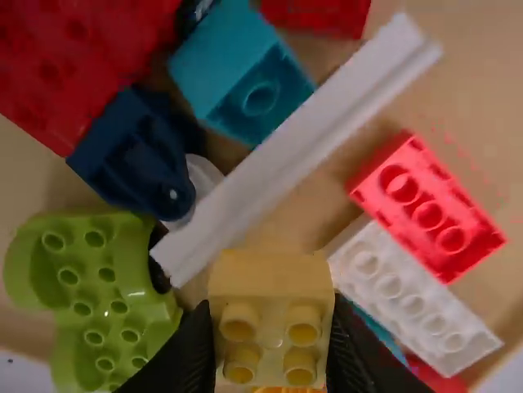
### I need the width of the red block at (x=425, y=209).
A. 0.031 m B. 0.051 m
A

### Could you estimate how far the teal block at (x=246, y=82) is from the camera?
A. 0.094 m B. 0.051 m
A

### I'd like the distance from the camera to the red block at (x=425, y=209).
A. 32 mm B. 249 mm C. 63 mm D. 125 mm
D

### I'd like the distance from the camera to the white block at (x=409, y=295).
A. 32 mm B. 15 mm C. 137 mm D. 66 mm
C

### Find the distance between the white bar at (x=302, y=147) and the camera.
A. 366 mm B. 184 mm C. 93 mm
C

